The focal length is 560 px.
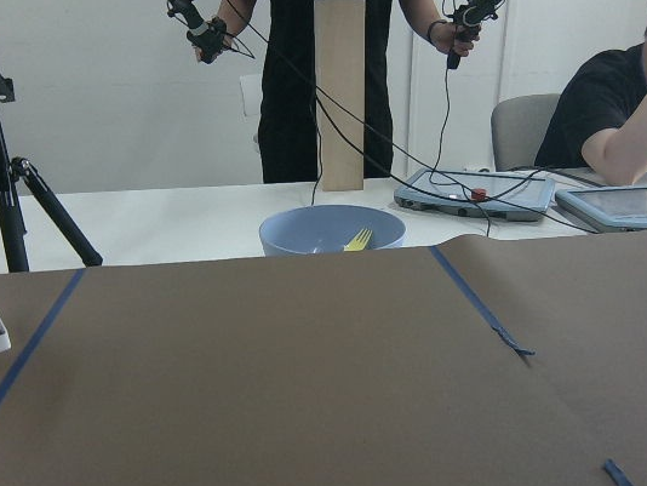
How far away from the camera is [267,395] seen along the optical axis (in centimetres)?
40.9

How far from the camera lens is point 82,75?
2233 mm

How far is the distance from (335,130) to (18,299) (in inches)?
30.22

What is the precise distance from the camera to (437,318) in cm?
51.0

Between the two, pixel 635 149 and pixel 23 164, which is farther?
pixel 635 149

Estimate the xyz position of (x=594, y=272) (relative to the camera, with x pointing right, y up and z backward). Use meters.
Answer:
(0.288, -0.031, -0.594)

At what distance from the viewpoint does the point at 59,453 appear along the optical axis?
0.359 m

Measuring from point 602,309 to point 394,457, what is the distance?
28.3 cm

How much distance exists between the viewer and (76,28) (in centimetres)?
216.9

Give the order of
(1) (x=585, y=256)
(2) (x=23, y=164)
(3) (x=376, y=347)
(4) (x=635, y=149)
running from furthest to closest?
(4) (x=635, y=149) → (2) (x=23, y=164) → (1) (x=585, y=256) → (3) (x=376, y=347)

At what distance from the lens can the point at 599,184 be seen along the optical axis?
1221 millimetres

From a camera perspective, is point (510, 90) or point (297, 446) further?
point (510, 90)

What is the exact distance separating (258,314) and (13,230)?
391 millimetres

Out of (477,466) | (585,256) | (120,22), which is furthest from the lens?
(120,22)

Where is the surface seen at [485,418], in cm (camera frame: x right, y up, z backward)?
(11.0, -12.0, -38.0)

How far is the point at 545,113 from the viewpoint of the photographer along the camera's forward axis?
5.314 feet

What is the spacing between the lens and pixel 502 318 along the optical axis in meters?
0.507

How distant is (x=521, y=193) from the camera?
1.096 m

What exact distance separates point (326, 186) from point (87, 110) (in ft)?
4.833

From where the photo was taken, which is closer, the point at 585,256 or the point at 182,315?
the point at 182,315

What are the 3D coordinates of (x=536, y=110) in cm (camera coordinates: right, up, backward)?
(61.4, 38.2, -162.3)

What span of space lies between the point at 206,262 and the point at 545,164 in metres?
1.186

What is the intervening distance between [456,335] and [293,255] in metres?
0.237
